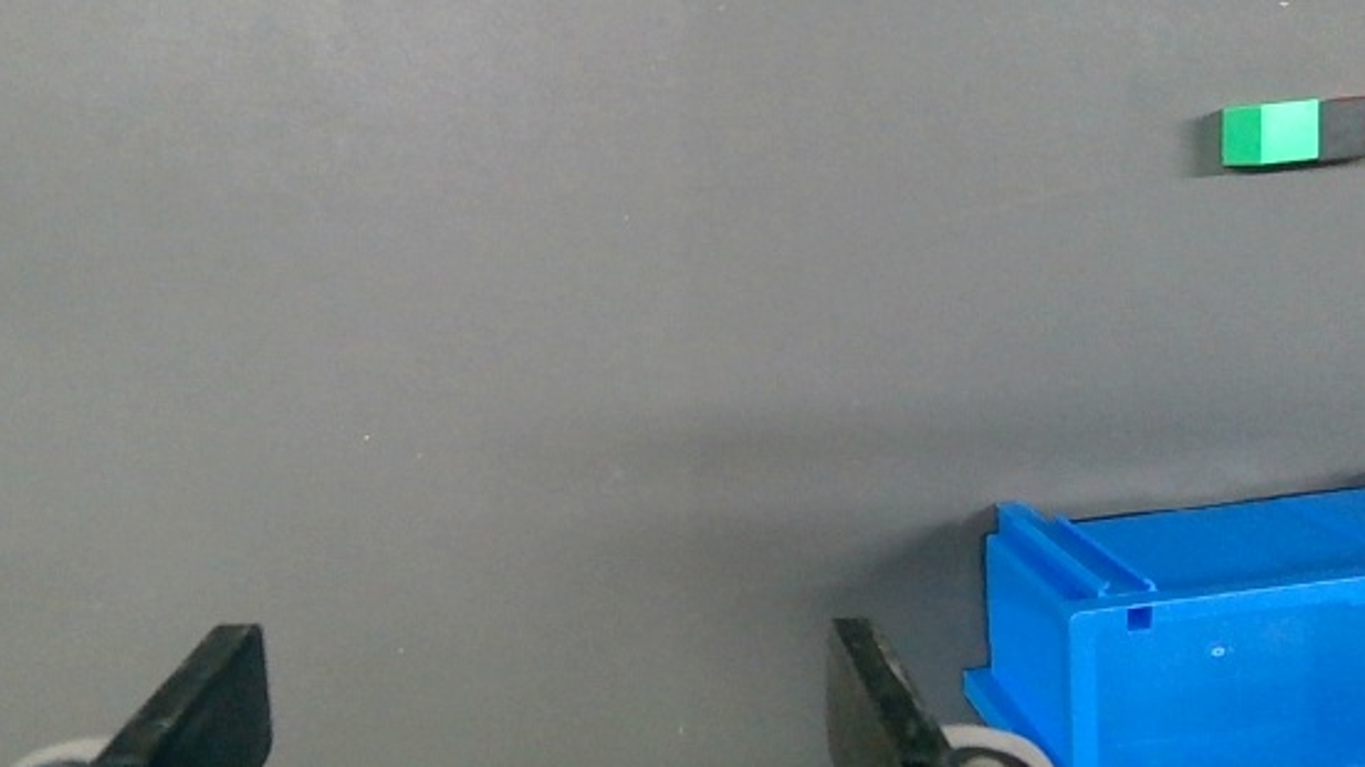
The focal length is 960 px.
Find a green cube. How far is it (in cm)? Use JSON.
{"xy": [1277, 132], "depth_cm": 56.4}
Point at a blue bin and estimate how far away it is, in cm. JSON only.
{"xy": [1210, 644], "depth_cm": 63.6}
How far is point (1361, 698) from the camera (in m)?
0.646
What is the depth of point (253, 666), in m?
0.147
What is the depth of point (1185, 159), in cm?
59.0
